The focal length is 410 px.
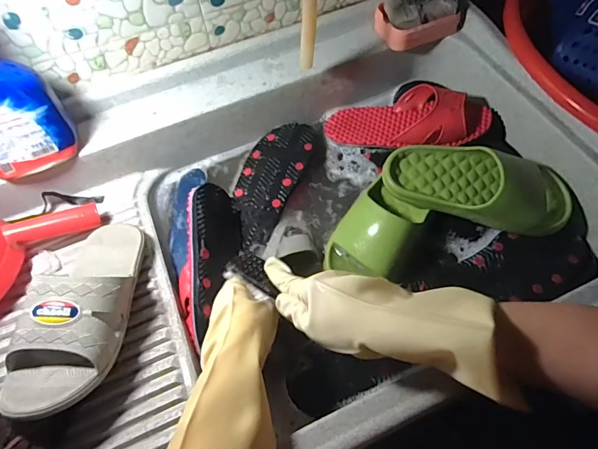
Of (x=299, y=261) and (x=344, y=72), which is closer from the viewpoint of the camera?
(x=299, y=261)

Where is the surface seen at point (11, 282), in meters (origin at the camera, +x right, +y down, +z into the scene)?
(-0.355, 0.071, 0.501)

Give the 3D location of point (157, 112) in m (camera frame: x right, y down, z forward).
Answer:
(-0.207, -0.163, 0.593)

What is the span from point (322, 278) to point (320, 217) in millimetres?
229

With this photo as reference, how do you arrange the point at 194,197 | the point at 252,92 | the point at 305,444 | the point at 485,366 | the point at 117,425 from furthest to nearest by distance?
the point at 252,92, the point at 194,197, the point at 117,425, the point at 305,444, the point at 485,366

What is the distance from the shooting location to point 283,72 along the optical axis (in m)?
0.624

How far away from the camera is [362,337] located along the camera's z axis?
0.356 meters

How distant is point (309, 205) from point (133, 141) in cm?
27.1

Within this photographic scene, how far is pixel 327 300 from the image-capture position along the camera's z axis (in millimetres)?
372

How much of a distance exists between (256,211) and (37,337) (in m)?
0.315

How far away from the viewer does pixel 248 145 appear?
67.8 centimetres

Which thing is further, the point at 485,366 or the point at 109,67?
the point at 109,67

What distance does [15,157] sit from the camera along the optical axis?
51.8cm

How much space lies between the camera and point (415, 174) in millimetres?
571

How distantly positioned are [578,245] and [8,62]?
76.5 cm

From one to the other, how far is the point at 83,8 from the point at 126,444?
1.652ft

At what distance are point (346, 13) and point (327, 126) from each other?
0.182m

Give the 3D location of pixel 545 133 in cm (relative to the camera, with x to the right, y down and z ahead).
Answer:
(34.2, -12.6, 56.4)

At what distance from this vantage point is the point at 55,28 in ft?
1.655

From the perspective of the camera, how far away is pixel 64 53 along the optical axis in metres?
0.533

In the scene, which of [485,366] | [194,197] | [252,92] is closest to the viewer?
[485,366]

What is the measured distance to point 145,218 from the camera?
584 mm

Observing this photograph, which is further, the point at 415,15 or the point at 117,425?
the point at 415,15
